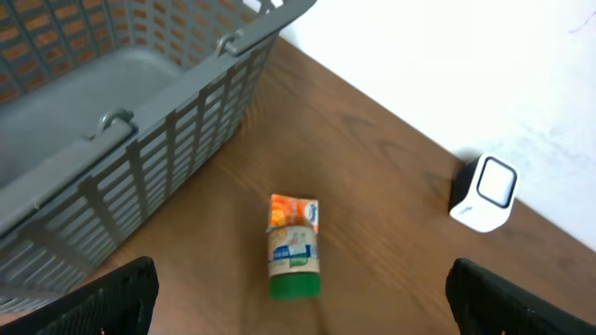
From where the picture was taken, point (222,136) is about 0.403 m away.
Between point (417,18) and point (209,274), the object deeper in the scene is point (417,18).
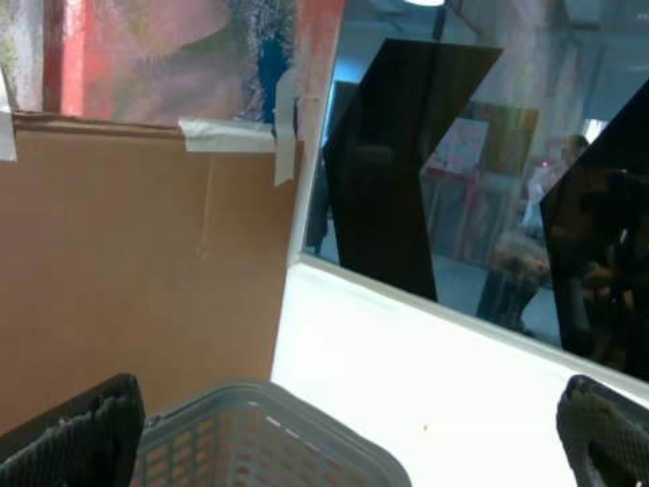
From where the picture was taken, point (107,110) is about 0.511 m away.
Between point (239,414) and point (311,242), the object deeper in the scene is point (311,242).
